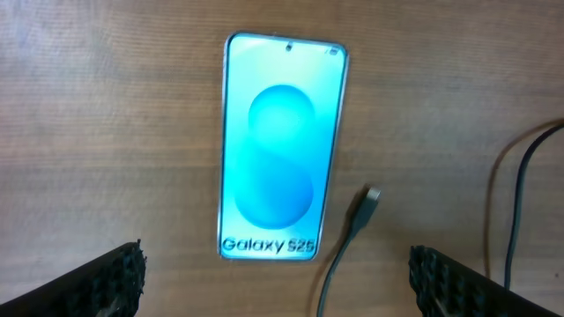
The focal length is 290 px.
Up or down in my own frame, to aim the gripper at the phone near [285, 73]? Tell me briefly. Move up.
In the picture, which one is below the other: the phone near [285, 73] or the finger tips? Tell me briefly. The finger tips appear below the phone near [285, 73] in the picture.
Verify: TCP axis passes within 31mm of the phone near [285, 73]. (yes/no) no
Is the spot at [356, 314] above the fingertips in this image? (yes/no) No.
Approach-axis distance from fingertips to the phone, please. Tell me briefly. Roughly 99mm ahead of the tips.
